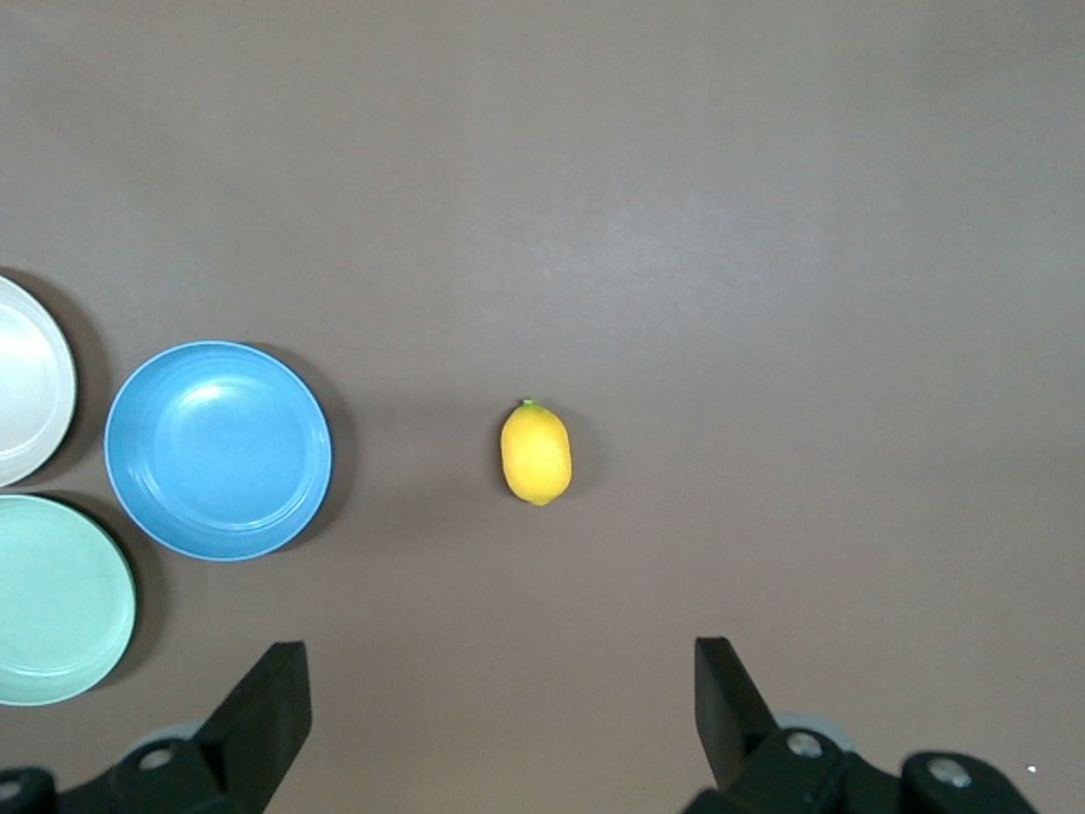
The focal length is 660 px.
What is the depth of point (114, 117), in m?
0.565
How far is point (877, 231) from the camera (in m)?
0.592
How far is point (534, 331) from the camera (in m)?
0.595
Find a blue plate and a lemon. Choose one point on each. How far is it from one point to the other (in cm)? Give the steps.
Blue plate: at (216, 433), depth ≈ 59.0 cm
Lemon: at (536, 457), depth ≈ 54.1 cm
Gap across the image ≈ 29.1 cm
Depth gap = 59.0 - 54.1 = 4.9 cm
Straight-line distance = √(gap across the image² + depth gap²) = √(29.1² + 4.9²) = 29.5 cm
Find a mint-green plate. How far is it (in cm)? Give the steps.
Location: (65, 577)
Opposite edges: (67, 507), (67, 697)
Span in pixels = 697 - 507 = 190 px
True span ≈ 17.8 cm
Distance from the camera = focal length × true span / span in pixels = 660 × 17.8 / 190 = 61.8 cm
